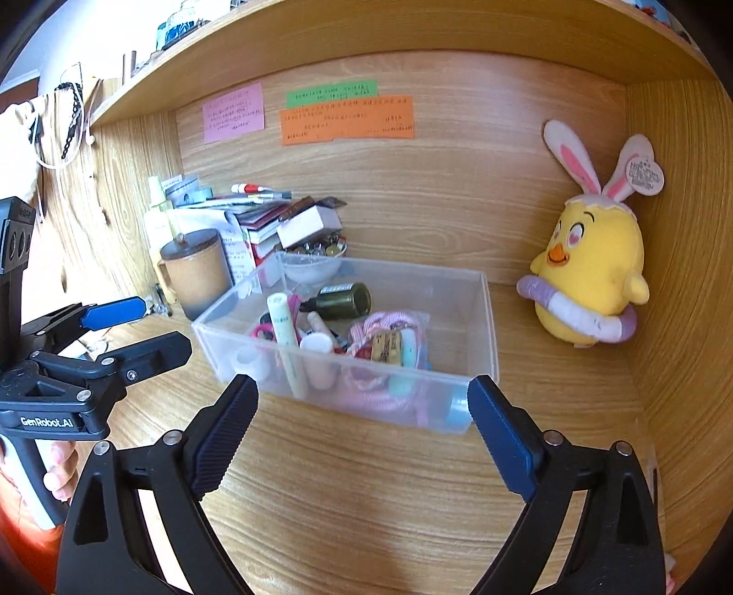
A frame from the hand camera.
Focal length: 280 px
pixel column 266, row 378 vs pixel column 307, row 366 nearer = Pixel column 307, row 366
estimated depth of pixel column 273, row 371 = 23cm
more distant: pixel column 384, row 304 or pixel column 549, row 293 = Pixel column 384, row 304
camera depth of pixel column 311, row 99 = 33cm
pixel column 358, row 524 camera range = 15cm
